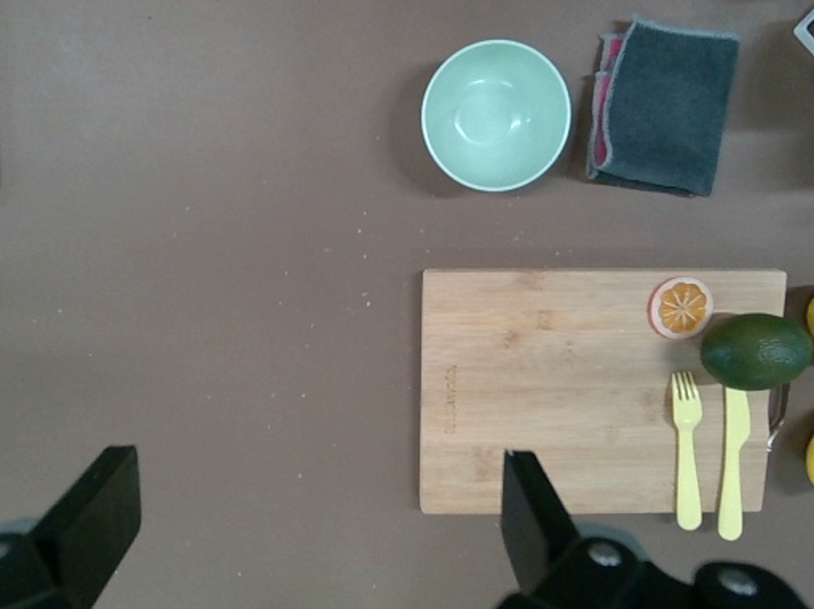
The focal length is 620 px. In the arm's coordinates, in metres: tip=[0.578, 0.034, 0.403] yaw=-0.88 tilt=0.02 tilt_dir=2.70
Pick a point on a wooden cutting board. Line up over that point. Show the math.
Wooden cutting board: at (546, 361)
Spot straight below the gripper: (360, 250)
Offset right in the image ≈ 0.170 m
Offset up in the image ≈ -0.105 m
Image right, in the arm's axes = (cos(yaw), sin(yaw)) = (cos(-0.88), sin(-0.88)) = (0.637, -0.771)
Image up, in the arm's axes = (-sin(yaw), cos(yaw)) = (0.771, 0.637)
Move = offset right × image right + offset up × image up = 0.170 × (0.637, -0.771) + (-0.105) × (0.771, 0.637) = (0.027, -0.198) m
Goal = tip + move = (0.578, 0.034) + (0.027, -0.198) = (0.605, -0.164) m
Length of the move = √(0.027² + (-0.198)²) = 0.200 m
Lined up to begin with (within 0.02 m)? 0.200 ≥ 0.02, so no
